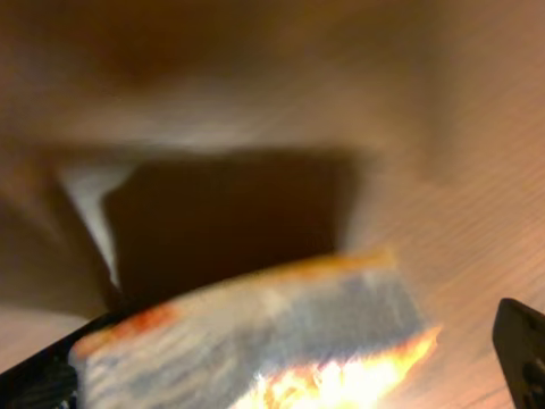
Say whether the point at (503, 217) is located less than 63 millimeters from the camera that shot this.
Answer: no
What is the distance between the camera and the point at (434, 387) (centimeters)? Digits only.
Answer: 18.2
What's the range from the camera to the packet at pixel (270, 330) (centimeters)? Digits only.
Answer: 9.5
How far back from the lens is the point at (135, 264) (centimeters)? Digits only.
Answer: 9.5
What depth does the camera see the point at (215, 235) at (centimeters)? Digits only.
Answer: 9.7
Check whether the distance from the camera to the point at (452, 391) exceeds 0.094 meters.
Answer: yes
